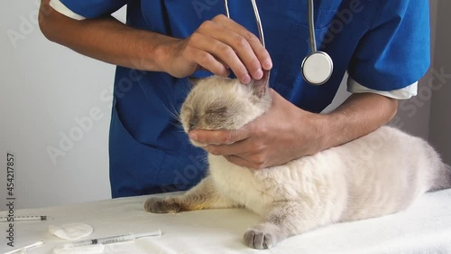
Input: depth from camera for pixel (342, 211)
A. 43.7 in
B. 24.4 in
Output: A. 43.7 in
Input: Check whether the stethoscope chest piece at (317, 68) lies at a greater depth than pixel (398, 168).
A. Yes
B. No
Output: B. No
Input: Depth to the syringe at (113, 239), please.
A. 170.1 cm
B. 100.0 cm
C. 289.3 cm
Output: B. 100.0 cm
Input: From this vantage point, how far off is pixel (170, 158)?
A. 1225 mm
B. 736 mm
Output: A. 1225 mm
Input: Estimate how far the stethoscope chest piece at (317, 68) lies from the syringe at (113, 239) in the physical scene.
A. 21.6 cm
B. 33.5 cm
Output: B. 33.5 cm
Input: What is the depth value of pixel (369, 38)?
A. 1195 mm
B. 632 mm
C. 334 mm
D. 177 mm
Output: A. 1195 mm
